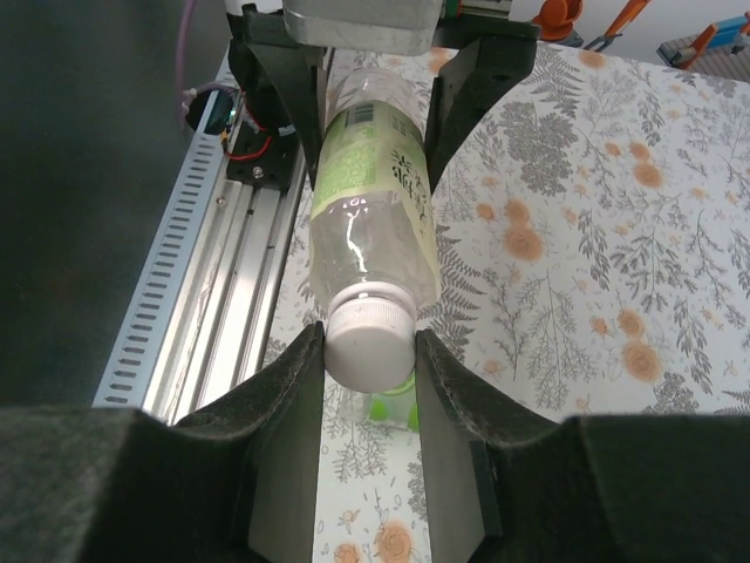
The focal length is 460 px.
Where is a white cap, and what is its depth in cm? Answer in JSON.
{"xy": [368, 352], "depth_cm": 14.0}
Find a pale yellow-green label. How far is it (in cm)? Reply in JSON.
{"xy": [373, 153], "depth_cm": 18.6}
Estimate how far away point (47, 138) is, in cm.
50.1
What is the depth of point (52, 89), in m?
0.53
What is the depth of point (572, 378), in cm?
45.8
